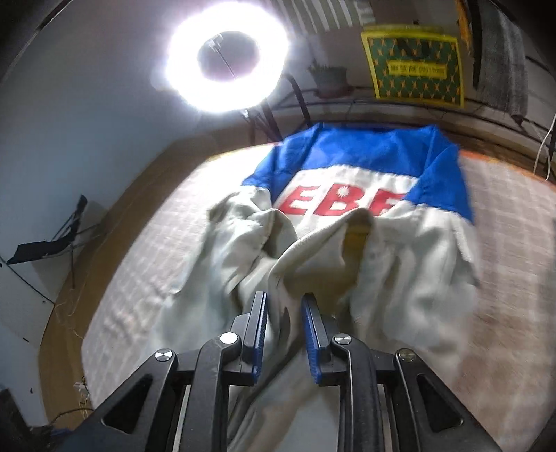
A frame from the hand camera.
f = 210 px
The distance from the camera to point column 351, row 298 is 129 mm.
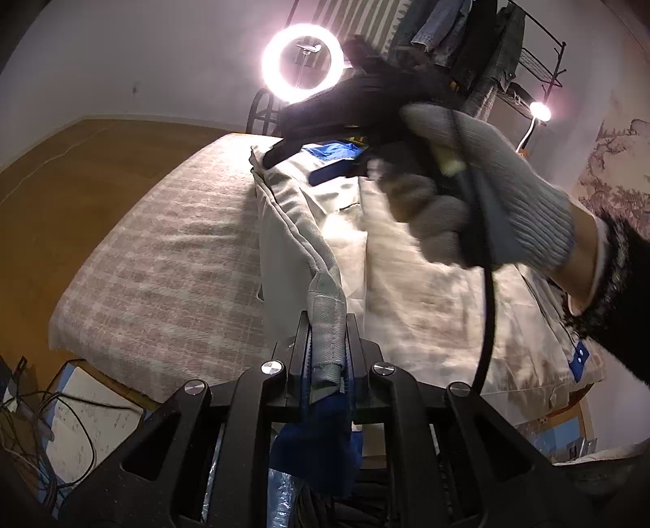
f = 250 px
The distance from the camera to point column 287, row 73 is 583 mm.
